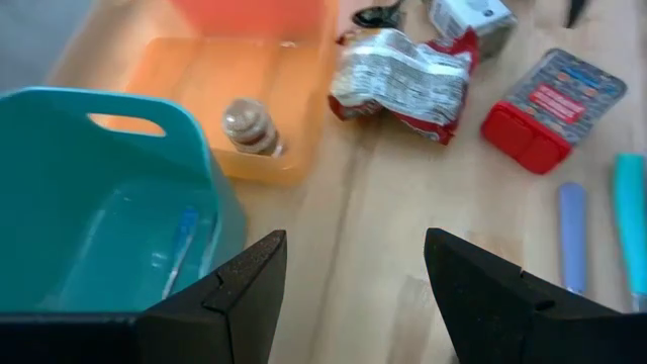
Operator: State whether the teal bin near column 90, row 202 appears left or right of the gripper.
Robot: left
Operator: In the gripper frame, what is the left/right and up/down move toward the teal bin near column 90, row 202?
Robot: 23.6 centimetres left; 6.6 centimetres down.
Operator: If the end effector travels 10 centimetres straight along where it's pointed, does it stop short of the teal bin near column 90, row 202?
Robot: Yes.
